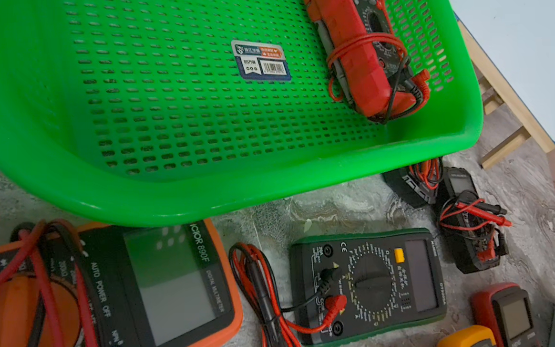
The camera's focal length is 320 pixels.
depth check: the point at (392, 212) vs the big orange multimeter at (11, 335), which is farther
The point at (392, 212)
Need depth of the dark red multimeter at (508, 321) from the camera.
32 centimeters
Need depth of the point at (513, 299) from the camera.
34 centimeters
How far apart, point to point, are the point at (296, 119) and the dark red multimeter at (508, 321)?
31 centimeters
Which is the more faraway one, the point at (103, 201) or the point at (104, 123)?
The point at (104, 123)
Let me know how far beyond the point at (160, 209) the point at (296, 119) sits along the viewing direction.
17 centimeters
